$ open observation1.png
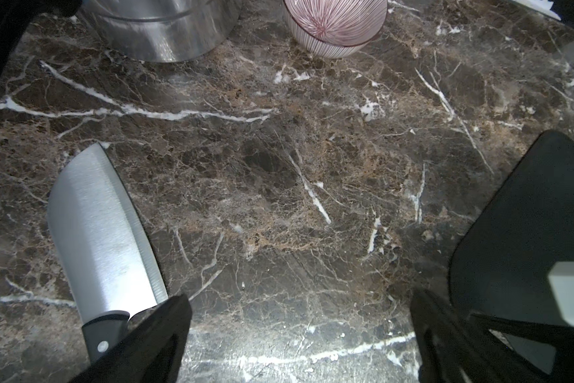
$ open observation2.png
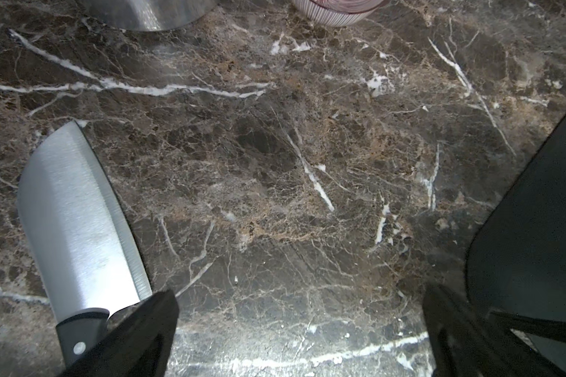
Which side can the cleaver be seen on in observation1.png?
left
